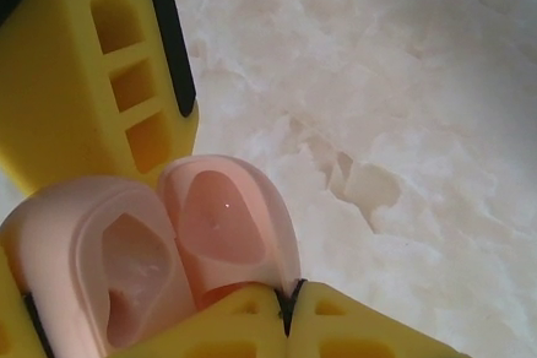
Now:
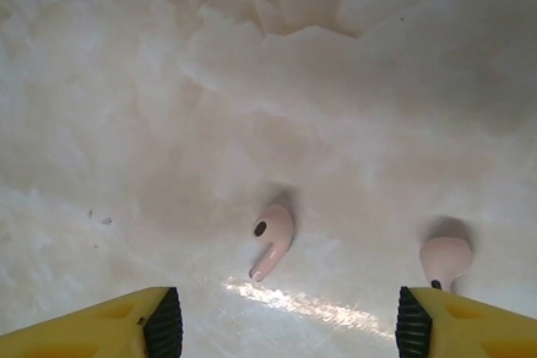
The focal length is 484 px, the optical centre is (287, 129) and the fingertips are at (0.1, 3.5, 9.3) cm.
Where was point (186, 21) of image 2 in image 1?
[290, 144]
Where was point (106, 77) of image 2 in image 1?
[221, 135]
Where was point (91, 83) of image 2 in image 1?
[211, 133]
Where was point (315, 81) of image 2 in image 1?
[334, 238]
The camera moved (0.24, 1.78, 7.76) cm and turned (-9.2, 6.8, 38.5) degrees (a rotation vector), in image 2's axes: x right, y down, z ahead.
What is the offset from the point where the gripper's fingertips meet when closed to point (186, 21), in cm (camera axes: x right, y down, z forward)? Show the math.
In image 1: (290, 144)
Lens distortion: small
With the camera's turn undone = (290, 144) rotated by (9.2, -6.8, -38.5) degrees = (220, 85)
Shift in y = 85 - 21 = 64 px
Pixels from centre = 85 - 129 = -44 px
Depth = (focal length · move down - pixels from centre · move ahead) / shift = (484 · 1.78 - (-44) · 7.76) / 64 = (861.52 - (-341.44)) / 64 = 1202.96 / 64 = 18.8 cm
Right of the camera = (x - centre x) · depth / focal length = (186 - 287) · 18.8 / 484 = -3.9 cm
Down from the camera = (y - centre y) · depth / focal length = (21 - 129) · 18.8 / 484 = -4.2 cm
Offset = (right, down, depth) - fingertips = (-3.9, -4.2, 18.8) - (0.1, 3.5, 9.3) = (-4.0, -7.7, 9.5) cm
Would the fingertips close on that exact spot? no
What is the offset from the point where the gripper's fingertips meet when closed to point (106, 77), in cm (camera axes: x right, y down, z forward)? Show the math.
In image 1: (221, 135)
Lens distortion: small
With the camera's turn undone = (221, 135) rotated by (9.2, -6.8, -38.5) degrees = (158, 122)
Shift in x = 158 - 106 = 52 px
Pixels from centre = 158 - 287 = -129 px
Depth = (focal length · move right - pixels from centre · move ahead) / shift = (484 · 0.24 - (-129) · 7.76) / 52 = (116.16 - (-1001.04)) / 52 = 1117.2 / 52 = 21.5 cm
Right of the camera = (x - centre x) · depth / focal length = (106 - 287) · 21.5 / 484 = -8.0 cm
Down from the camera = (y - centre y) · depth / focal length = (77 - 129) · 21.5 / 484 = -2.3 cm
Offset = (right, down, depth) - fingertips = (-8.0, -2.3, 21.5) - (0.1, 3.5, 9.3) = (-8.1, -5.8, 12.2) cm
Would the fingertips close on that exact spot? no
